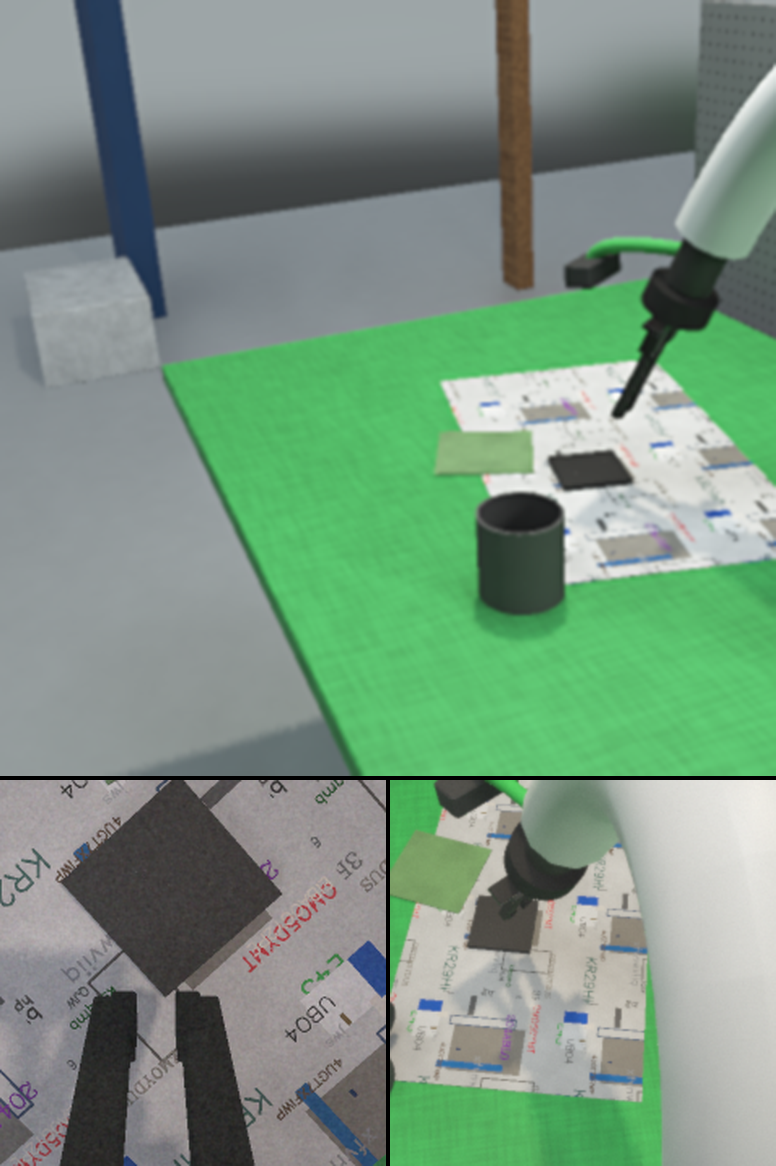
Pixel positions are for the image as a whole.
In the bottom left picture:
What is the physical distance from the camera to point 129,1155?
0.231 meters

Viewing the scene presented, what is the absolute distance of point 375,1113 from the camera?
240mm

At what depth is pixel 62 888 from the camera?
0.683 feet

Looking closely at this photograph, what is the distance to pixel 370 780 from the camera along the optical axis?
0.705 ft

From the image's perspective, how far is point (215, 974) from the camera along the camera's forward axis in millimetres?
222

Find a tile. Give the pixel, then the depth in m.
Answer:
[171, 886], 0.206 m

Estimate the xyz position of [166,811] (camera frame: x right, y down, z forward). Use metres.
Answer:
(-0.012, -0.075, 0.201)

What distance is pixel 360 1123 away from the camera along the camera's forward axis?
240 millimetres

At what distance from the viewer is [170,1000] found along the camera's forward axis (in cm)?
22.1

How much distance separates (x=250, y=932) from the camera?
0.220m
